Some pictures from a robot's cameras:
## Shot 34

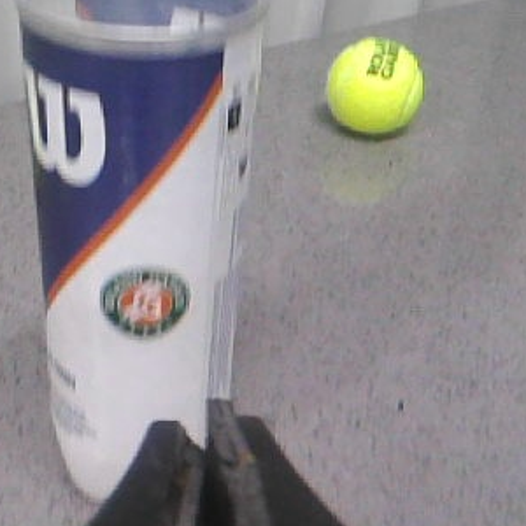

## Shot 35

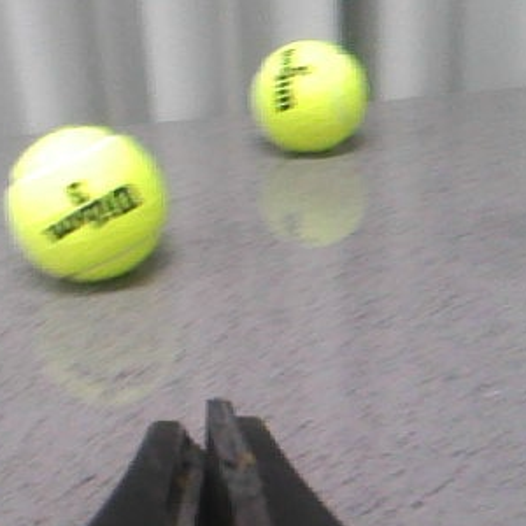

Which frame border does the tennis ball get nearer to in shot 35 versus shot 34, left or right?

left

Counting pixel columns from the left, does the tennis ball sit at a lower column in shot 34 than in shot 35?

no

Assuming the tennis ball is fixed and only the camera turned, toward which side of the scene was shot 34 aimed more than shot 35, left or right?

left

